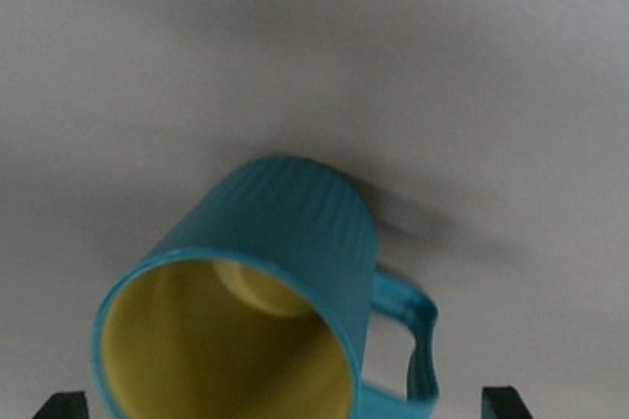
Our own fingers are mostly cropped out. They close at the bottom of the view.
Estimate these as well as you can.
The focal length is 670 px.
The gripper tips — how far from the cup at pixel (267, 319)? Round it. Answer in a sentence. Answer: I estimate 13 cm.
